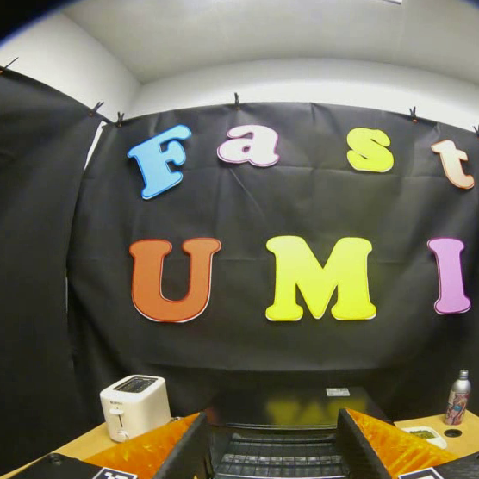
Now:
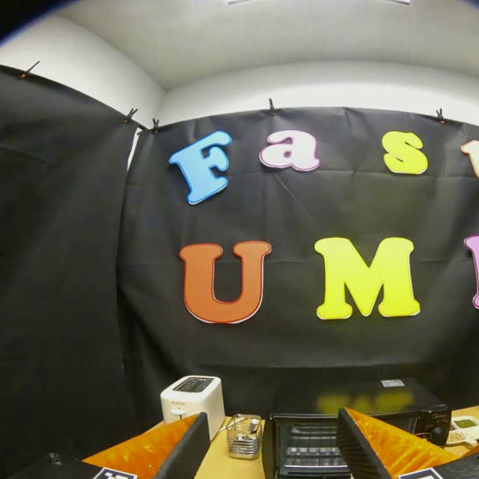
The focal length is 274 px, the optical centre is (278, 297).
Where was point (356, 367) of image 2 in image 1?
[306, 372]
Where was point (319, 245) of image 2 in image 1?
[271, 244]
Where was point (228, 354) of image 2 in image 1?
[174, 354]
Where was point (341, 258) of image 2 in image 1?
[294, 257]
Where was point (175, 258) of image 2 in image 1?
[125, 254]
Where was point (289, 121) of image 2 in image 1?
[253, 115]
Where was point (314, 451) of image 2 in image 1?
[253, 459]
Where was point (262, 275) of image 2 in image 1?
[210, 273]
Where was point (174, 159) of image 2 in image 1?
[132, 153]
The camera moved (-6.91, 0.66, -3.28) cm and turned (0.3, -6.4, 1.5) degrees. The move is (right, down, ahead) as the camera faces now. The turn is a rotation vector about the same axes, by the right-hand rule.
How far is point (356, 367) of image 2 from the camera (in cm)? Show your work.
In image 1: (306, 372)
Lens distortion: too large to triangulate
Estimated depth ≈ 84.4 cm
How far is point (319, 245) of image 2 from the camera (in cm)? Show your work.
In image 1: (271, 244)
Lens distortion: too large to triangulate
Estimated depth ≈ 89.8 cm
